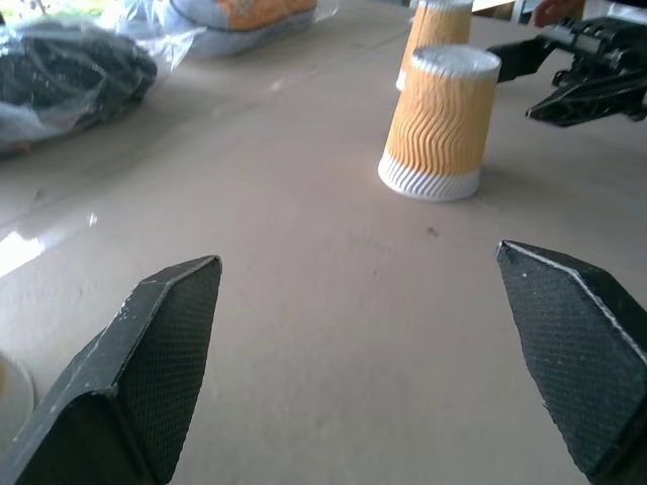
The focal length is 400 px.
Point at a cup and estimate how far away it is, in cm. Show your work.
Location: (432, 157)
Opposite edges: (395, 113), (488, 130)
Size in pixels = √((488 − 395)² + (130 − 113)²) = 95 px
Real size ≈ 6.0 cm
Depth = focal length × real size ÷ size in pixels = 400 × 6.0 ÷ 95 = 25.3 cm
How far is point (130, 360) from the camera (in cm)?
6.1
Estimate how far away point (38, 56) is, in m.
0.284
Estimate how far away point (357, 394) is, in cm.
17.4
